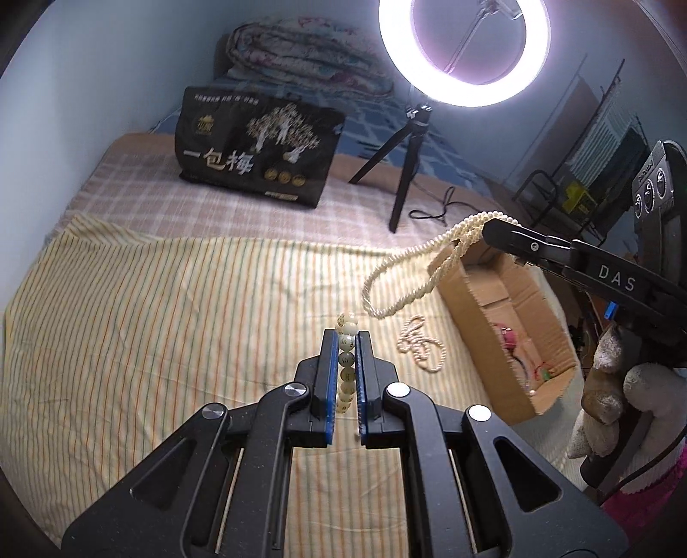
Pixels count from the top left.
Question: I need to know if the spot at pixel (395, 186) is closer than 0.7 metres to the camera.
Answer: yes

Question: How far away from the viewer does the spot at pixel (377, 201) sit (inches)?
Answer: Approximately 17.9 inches.

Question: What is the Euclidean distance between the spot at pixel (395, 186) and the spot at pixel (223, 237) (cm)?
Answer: It's about 35.3 centimetres.

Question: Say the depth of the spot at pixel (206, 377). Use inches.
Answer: Looks like 7.9 inches.

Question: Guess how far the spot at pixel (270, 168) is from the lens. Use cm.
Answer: I'd estimate 33.2 centimetres.

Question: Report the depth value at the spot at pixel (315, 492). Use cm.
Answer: It's roughly 16.8 centimetres from the lens.

